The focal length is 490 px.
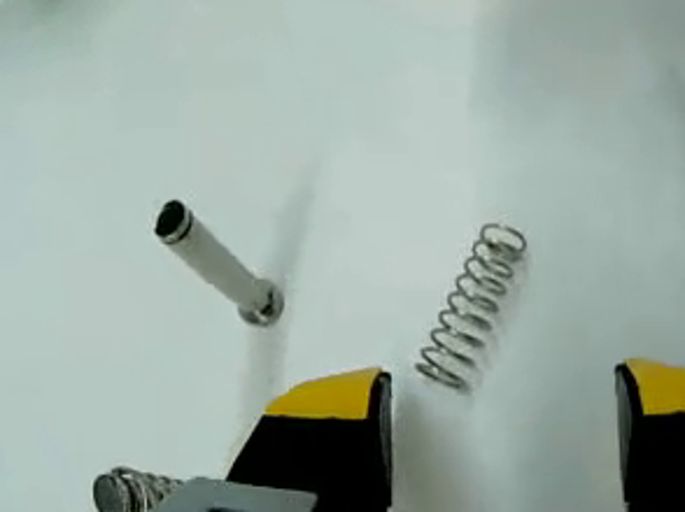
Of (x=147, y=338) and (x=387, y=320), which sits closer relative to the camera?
(x=387, y=320)

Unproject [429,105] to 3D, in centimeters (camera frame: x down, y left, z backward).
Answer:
(-6.3, -3.6, -19.9)

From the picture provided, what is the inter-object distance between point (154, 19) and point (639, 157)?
320mm

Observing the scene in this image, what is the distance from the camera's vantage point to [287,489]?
0.257 feet

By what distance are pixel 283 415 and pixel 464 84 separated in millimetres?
160

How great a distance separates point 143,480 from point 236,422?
0.055m

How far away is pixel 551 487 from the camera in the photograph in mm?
124

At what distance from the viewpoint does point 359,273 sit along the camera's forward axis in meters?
0.174

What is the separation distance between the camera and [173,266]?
20.0 centimetres

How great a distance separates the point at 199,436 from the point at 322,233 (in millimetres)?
89

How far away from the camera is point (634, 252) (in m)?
0.145

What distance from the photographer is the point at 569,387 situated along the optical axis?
13.5 cm

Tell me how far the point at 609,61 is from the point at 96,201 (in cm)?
25.9

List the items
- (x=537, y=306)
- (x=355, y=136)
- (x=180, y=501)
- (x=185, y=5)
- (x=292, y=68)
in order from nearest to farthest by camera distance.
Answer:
1. (x=180, y=501)
2. (x=537, y=306)
3. (x=355, y=136)
4. (x=292, y=68)
5. (x=185, y=5)

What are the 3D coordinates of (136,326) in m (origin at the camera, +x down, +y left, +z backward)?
(0.033, 0.087, -0.192)

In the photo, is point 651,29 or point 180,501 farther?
point 651,29

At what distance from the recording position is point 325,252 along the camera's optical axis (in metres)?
0.182

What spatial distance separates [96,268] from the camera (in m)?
0.214

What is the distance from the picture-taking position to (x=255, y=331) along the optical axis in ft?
0.577

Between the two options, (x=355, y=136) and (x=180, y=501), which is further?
(x=355, y=136)

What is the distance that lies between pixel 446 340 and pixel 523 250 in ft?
0.132

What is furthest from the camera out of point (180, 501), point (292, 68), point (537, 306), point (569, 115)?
point (292, 68)

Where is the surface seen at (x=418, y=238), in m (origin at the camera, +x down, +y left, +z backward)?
(-0.006, -0.027, -0.173)
